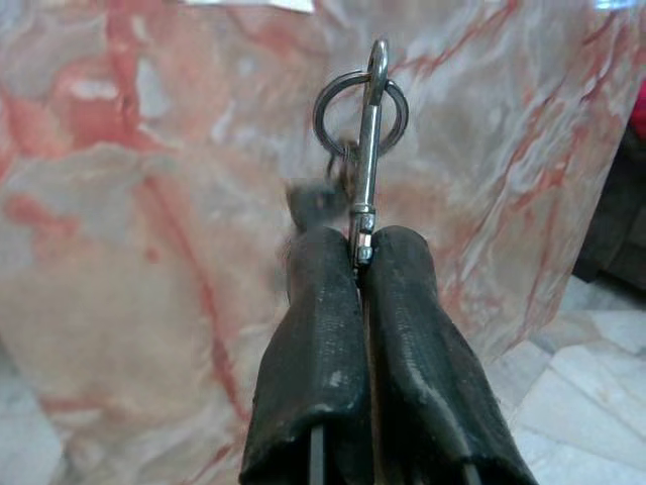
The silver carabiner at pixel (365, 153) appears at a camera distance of 98 millimeters.
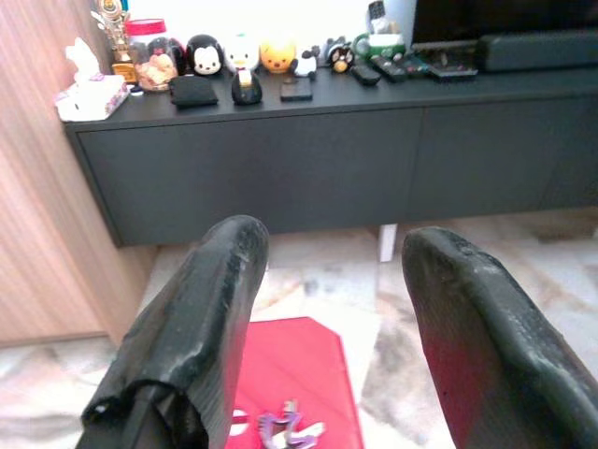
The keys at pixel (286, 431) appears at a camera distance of 362 millimeters.
